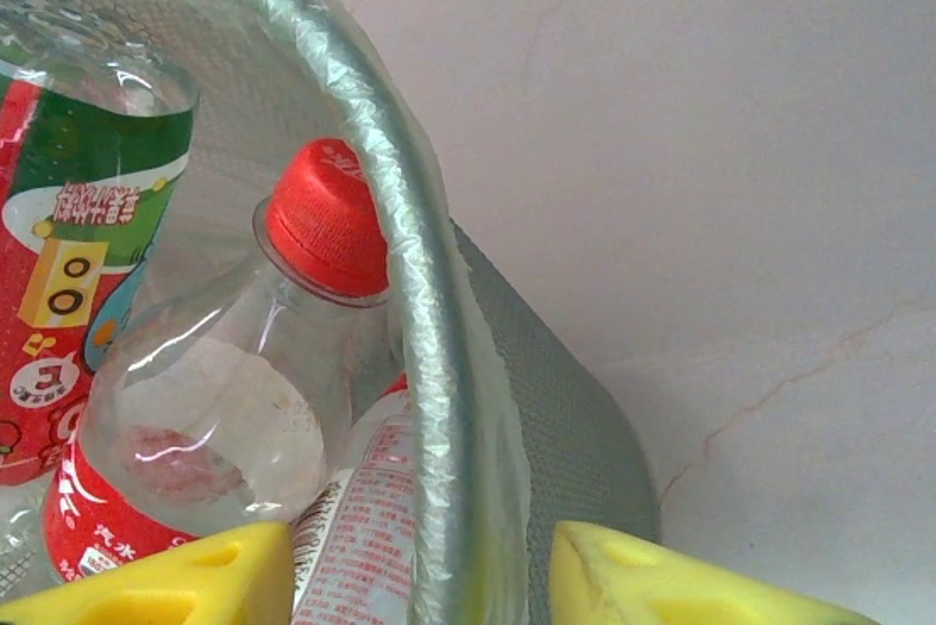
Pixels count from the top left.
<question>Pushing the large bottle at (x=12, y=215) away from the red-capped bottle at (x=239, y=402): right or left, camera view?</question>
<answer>left</answer>
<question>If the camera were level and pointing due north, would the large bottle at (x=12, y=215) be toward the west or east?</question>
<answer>west</answer>
